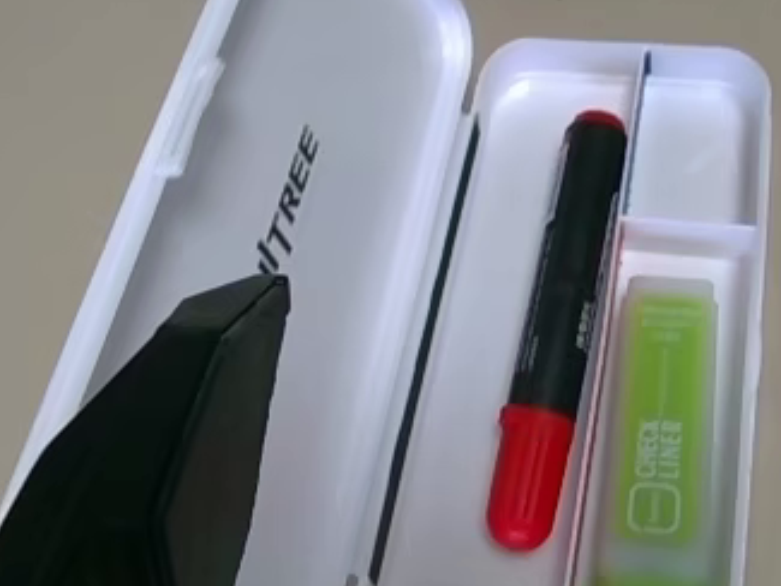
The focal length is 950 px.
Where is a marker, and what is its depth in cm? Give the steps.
Location: (563, 311)
Edge pixels: (525, 324), (593, 338)
Size in the image = √((593 - 525)² + (338 - 324)²) = 69 px
Real size ≈ 1.8 cm
Distance = focal length × real size / size in the image = 950 × 1.8 / 69 = 24.8 cm
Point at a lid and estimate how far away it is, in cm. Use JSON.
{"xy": [301, 145], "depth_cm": 23.0}
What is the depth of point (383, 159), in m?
0.258
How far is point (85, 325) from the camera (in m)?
0.170
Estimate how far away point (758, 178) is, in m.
0.272
